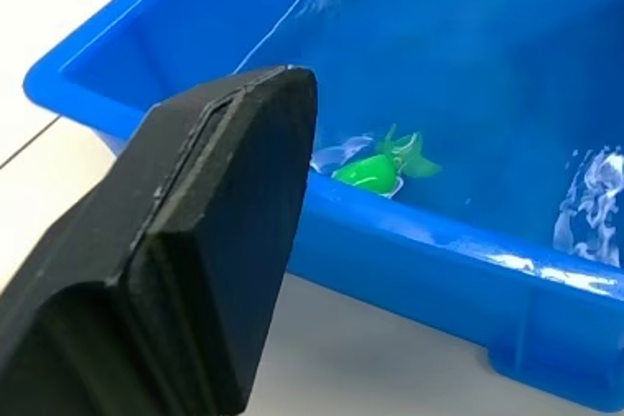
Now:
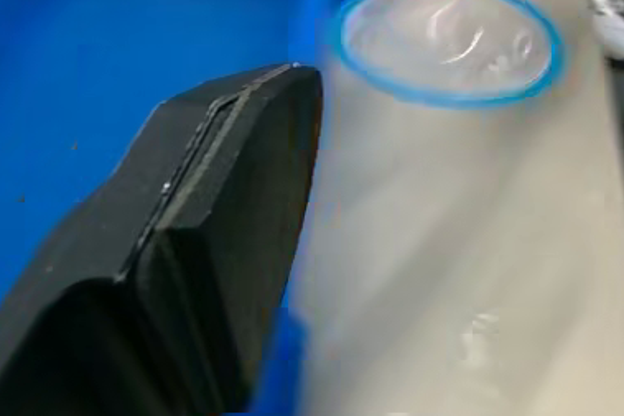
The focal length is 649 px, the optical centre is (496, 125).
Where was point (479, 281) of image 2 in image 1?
out of view
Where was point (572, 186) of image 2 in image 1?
out of view
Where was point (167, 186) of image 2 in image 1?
on the gripper
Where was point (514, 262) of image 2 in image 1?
out of view
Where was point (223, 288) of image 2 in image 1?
on the gripper
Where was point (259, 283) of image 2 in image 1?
on the gripper
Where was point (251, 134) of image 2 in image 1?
on the gripper
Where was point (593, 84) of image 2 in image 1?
out of view
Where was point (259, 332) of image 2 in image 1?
on the gripper
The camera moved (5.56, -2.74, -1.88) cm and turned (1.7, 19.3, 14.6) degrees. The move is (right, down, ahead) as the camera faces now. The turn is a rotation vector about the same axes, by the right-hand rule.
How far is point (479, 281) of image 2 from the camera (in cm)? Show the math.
In image 1: out of view, so can't triangulate
Depth by eye ~ 27.1 cm
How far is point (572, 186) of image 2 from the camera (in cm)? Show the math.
In image 1: out of view, so can't triangulate
Depth by eye ~ 30.9 cm
